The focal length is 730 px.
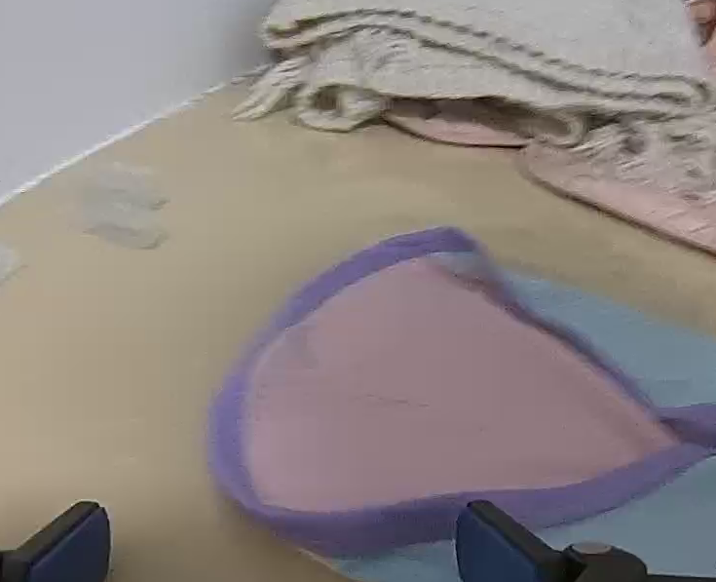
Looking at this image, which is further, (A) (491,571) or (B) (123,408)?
(B) (123,408)

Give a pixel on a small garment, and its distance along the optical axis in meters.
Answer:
(440, 412), 0.222 meters

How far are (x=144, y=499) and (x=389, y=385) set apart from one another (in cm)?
8.7

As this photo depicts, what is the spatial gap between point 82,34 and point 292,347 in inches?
8.15

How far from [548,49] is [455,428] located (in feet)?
0.939

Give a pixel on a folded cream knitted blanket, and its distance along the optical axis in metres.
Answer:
(491,43), 0.421 metres

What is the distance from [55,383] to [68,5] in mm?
201

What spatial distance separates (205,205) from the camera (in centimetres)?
33.0

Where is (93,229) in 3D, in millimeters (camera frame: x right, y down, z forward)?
(-111, -27, 295)

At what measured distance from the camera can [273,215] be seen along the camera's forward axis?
12.89 inches

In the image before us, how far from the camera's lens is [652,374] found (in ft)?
0.831

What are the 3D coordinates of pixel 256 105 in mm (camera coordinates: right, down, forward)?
(-61, -115, 439)

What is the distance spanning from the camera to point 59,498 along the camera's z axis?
17.2 cm

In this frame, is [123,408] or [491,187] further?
[491,187]

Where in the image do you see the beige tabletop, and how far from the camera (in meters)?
[53, 355], 0.222 meters

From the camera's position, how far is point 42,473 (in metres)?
0.179

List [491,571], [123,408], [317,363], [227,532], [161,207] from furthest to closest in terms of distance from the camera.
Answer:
[161,207], [317,363], [123,408], [227,532], [491,571]

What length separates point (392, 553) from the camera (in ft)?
0.568

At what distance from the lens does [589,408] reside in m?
0.232

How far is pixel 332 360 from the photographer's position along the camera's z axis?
0.236 m
